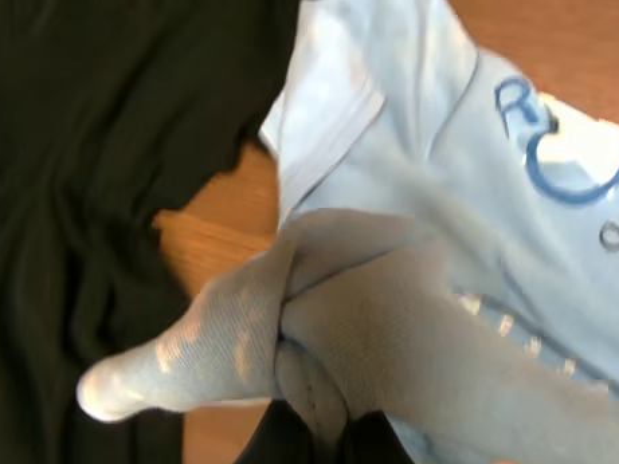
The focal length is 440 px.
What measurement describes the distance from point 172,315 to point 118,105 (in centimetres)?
14.4

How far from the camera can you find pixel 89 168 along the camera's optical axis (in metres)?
0.296

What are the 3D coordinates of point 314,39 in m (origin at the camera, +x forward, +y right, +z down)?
(0.248, 0.003, -0.109)

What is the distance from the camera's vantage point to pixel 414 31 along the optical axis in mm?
261

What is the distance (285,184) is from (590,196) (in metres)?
0.180

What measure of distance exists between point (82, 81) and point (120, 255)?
0.135 meters

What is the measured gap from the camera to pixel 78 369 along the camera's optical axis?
0.291 m

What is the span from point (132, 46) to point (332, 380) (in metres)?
0.279

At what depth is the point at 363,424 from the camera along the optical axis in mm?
67

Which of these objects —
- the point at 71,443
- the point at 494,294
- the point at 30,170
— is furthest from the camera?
the point at 30,170

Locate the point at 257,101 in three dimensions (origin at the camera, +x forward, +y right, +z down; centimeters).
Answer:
(28.3, -3.3, -8.4)

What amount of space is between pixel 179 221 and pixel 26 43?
19.1 centimetres

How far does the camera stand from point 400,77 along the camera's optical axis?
26.0cm

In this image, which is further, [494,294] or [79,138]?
[79,138]

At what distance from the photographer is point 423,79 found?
0.849ft

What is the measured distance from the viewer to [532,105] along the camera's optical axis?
0.256 meters

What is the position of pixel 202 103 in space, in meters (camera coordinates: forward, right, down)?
(0.288, -0.069, -0.083)

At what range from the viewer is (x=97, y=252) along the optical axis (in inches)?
11.42

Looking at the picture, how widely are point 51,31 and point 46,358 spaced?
0.243 m

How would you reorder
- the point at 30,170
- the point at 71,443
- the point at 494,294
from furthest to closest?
1. the point at 30,170
2. the point at 71,443
3. the point at 494,294

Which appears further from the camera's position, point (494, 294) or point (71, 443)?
point (71, 443)

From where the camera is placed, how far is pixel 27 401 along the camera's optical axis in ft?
0.952

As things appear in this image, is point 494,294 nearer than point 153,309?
Yes
